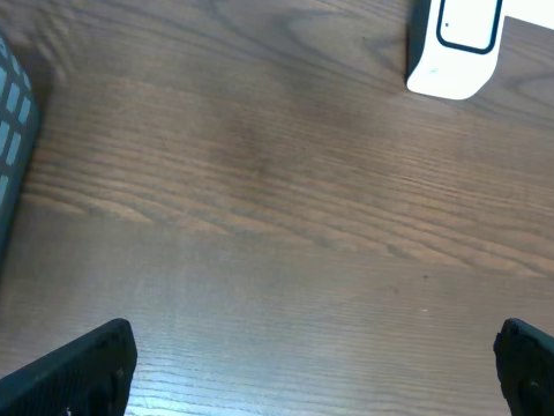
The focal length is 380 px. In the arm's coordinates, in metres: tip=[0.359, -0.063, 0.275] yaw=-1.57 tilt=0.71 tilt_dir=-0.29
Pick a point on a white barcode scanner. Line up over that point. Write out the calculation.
White barcode scanner: pixel (456, 24)
Going straight down, the gripper lands at: (239, 304)
Error right in the image ≈ 0.209 m
Error up in the image ≈ 0.294 m
Image right, in the arm's axes = (cos(yaw), sin(yaw)) = (cos(-1.57), sin(-1.57)) = (0.001, -1.000)
Image up, in the arm's axes = (-sin(yaw), cos(yaw)) = (1.000, 0.001)
Move = error right * image right + error up * image up = 0.209 * (0.001, -1.000) + 0.294 * (1.000, 0.001) = (0.294, -0.209) m
New position = tip + move = (0.359, -0.063) + (0.294, -0.209) = (0.653, -0.272) m
Distance to move = sqrt(0.294^2 + (-0.209)^2) = 0.361 m
Lined up to begin with (within 0.02 m)? 0.361 >= 0.02, so no
